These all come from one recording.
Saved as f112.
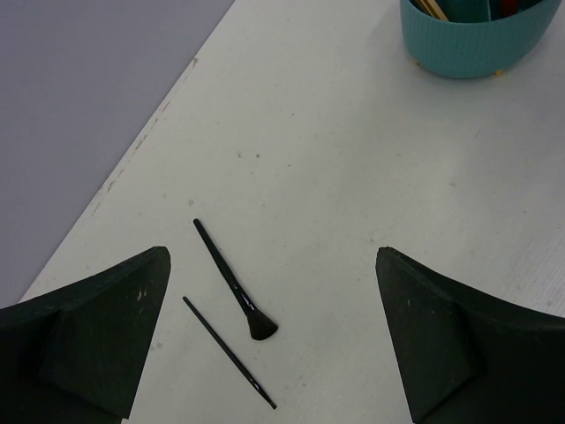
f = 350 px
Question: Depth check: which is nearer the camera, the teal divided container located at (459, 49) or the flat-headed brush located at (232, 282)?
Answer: The teal divided container is closer.

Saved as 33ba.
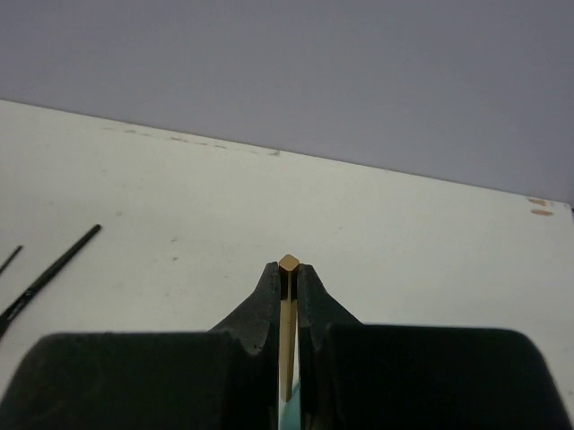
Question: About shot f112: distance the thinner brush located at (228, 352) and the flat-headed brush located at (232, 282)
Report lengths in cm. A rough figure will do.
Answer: Roughly 8 centimetres.

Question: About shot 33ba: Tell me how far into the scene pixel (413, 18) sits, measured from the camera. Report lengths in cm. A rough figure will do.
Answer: It's roughly 35 centimetres from the lens.

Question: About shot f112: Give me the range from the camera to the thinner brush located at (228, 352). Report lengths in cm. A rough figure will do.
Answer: Estimated at 37 centimetres.

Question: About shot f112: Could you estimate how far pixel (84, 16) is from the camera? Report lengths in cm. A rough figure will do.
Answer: The camera is 40 centimetres from pixel (84, 16).

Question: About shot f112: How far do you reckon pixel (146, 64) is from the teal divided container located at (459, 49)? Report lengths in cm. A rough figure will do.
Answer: approx 40 centimetres

